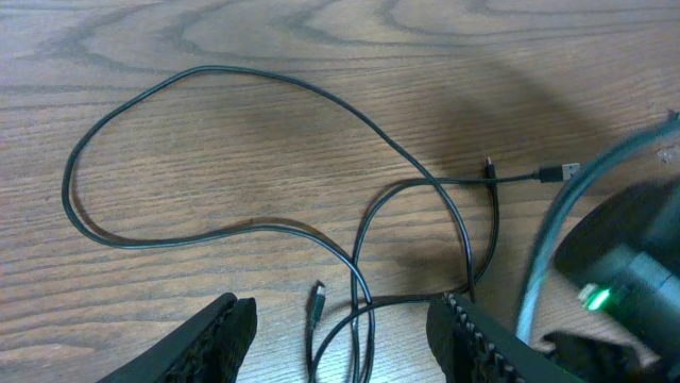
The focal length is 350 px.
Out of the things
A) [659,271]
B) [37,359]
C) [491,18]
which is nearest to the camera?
[659,271]

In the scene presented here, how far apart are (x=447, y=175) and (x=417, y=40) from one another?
5.52 inches

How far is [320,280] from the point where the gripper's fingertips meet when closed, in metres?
0.20

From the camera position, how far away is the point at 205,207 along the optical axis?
28.4 centimetres

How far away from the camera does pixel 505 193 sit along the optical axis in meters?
0.33

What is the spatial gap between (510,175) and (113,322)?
1.182 ft

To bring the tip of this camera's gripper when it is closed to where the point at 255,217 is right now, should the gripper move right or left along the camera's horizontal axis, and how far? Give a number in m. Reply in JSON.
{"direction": "left", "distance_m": 0.072}

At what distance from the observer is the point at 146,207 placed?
10.90 inches

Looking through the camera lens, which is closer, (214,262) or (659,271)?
(659,271)

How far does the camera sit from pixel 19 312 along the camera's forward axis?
25.0 centimetres

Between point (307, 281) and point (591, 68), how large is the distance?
0.37m

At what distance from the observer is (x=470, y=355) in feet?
0.26

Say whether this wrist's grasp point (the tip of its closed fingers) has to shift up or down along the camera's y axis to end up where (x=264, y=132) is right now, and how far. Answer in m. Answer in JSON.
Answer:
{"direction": "up", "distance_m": 0.086}

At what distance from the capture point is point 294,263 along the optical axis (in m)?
0.28

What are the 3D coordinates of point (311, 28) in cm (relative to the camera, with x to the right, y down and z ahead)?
(-3.0, -15.8, 33.2)

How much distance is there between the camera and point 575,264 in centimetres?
15.2

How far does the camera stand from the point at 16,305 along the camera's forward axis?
250mm

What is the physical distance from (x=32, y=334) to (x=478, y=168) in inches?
15.10

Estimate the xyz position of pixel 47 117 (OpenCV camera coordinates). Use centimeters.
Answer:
(-24.2, -6.1, 28.0)

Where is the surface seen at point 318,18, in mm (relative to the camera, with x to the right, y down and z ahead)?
(-24, -169, 335)

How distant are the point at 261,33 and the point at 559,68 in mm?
311

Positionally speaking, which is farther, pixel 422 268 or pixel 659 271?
pixel 422 268

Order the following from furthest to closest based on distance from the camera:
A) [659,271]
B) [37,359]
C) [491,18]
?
[491,18], [37,359], [659,271]

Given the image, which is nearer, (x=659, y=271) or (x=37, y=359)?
(x=659, y=271)

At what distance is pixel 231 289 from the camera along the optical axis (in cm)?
27.4

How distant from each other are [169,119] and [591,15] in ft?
1.51

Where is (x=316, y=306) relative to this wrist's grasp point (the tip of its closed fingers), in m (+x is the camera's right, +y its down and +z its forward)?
(-0.021, 0.059, 0.183)
